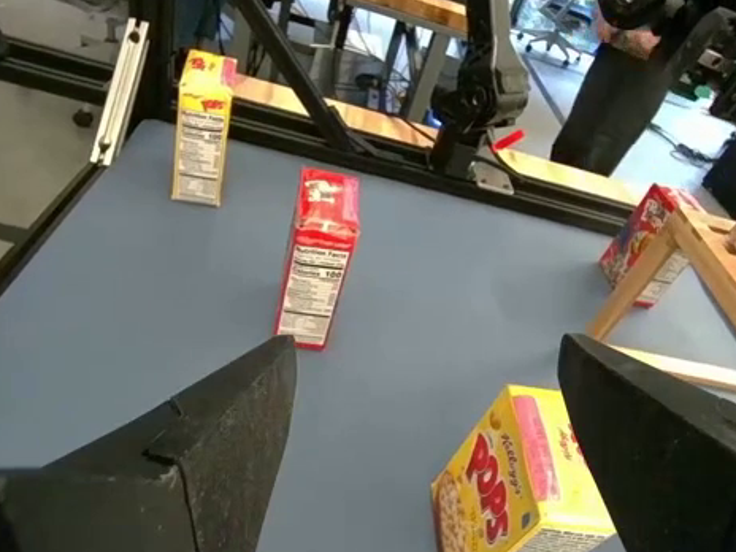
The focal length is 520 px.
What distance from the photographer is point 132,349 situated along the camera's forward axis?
0.38 meters

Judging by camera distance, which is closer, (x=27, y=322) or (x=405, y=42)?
(x=27, y=322)

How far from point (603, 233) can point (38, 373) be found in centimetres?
65.5

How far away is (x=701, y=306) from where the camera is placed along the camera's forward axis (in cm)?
62.5

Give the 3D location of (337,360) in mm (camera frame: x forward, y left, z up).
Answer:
(415, 24, -68)

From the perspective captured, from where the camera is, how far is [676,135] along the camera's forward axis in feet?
12.30

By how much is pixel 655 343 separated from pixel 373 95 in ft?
7.24

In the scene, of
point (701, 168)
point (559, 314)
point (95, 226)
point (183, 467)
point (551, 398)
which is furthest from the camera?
point (701, 168)

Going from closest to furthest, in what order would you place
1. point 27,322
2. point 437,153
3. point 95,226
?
point 27,322
point 95,226
point 437,153

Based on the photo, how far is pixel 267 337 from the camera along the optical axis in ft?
1.36

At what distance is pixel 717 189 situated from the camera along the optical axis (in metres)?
3.28

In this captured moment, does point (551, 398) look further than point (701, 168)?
No

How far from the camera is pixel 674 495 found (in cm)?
7.0

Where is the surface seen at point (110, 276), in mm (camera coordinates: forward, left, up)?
(420, 205, -1)

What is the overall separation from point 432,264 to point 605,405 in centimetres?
46.1

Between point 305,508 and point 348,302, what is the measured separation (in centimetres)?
19.2

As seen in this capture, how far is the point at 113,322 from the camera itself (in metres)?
0.39

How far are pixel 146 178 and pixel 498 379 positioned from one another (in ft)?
1.29

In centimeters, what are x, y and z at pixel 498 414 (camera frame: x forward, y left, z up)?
(27.6, -7.1, -7.5)

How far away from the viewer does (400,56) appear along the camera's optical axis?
2.91m

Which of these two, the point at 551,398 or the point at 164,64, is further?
the point at 164,64

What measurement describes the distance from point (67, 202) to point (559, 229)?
0.56 meters

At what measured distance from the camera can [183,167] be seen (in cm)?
48.3
